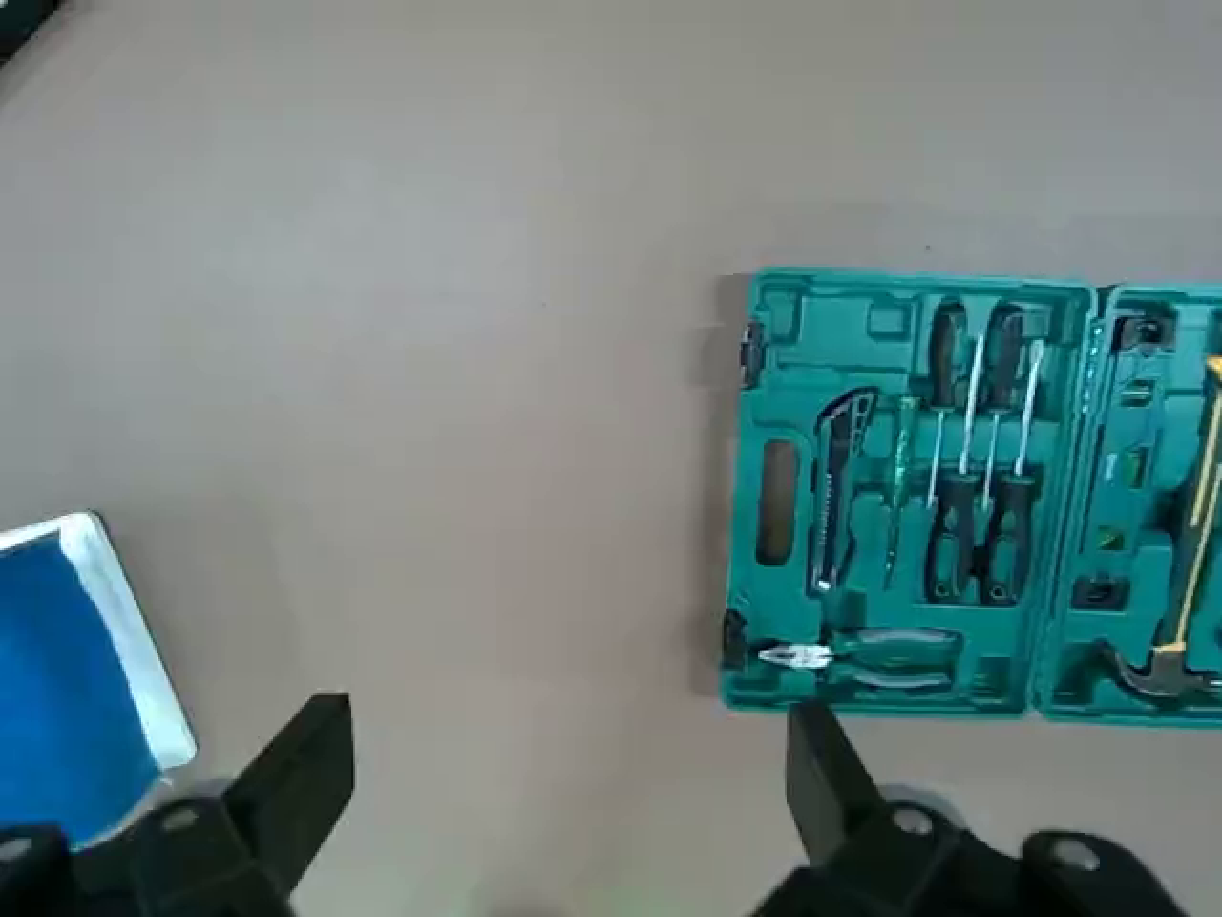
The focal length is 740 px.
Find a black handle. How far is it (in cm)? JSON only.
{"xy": [951, 539], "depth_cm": 58.3}
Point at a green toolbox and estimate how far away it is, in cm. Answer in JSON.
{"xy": [978, 478], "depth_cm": 57.3}
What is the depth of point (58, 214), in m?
0.569
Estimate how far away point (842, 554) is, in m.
0.591
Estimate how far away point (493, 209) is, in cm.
56.2
